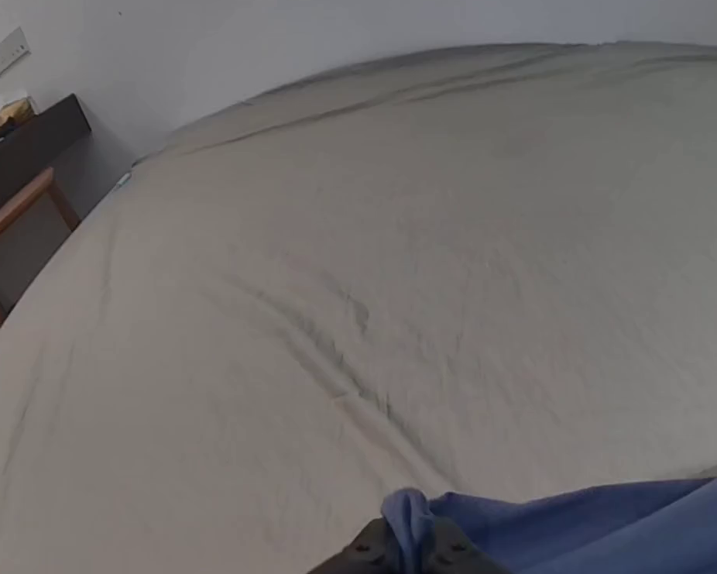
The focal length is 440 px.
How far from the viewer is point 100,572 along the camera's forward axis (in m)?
0.24

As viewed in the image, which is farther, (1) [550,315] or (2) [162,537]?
(1) [550,315]

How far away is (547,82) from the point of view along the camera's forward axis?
72.4 centimetres

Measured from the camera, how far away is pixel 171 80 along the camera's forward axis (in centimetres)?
110.6

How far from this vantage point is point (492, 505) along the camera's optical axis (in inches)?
8.17

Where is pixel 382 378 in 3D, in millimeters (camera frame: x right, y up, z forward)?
(16, -65, 307)

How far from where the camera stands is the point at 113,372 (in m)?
0.40

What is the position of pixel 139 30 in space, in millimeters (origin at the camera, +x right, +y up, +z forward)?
(-616, 713, 1007)

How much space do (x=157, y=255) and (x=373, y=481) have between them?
0.45 m

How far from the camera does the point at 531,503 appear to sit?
0.651 ft

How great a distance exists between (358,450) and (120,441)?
8.46 inches

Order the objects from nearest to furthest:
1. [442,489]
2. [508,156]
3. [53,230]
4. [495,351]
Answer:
[442,489] → [495,351] → [508,156] → [53,230]

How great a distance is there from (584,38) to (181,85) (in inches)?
43.08

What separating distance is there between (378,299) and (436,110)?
0.47 metres

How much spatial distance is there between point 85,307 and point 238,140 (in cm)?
48.9

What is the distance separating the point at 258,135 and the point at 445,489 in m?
0.80

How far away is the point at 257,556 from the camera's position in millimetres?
228

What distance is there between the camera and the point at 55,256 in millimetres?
723

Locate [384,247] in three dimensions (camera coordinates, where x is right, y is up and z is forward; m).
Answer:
(0.025, 0.039, 0.430)

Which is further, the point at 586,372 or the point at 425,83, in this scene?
the point at 425,83

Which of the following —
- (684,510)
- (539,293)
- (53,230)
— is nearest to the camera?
(684,510)

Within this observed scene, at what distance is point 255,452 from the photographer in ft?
0.94

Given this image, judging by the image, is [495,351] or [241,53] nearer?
[495,351]
